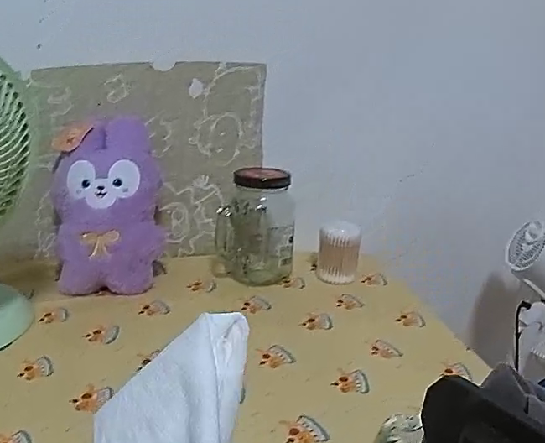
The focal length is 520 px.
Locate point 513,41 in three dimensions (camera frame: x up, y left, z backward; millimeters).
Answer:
(324, -414, -784)

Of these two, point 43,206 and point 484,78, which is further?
point 484,78

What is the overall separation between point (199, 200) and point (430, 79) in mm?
404

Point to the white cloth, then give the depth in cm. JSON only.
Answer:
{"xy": [170, 408], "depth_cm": 13.3}

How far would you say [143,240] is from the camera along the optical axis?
1.993 feet

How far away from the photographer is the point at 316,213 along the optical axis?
2.543ft

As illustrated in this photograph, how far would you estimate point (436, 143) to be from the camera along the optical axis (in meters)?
0.797

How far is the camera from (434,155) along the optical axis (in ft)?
2.635

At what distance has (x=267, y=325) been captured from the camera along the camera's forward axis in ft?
1.812

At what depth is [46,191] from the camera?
65.5 centimetres

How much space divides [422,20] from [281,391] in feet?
1.948

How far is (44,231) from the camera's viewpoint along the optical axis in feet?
2.187

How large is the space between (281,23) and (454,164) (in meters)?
0.356

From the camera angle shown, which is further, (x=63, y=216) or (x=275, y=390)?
(x=63, y=216)

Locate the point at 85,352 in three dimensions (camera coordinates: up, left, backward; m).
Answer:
(-0.126, 0.183, -0.473)

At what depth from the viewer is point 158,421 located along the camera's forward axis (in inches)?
5.23

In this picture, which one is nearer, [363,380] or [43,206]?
[363,380]

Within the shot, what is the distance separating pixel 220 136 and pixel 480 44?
0.453m
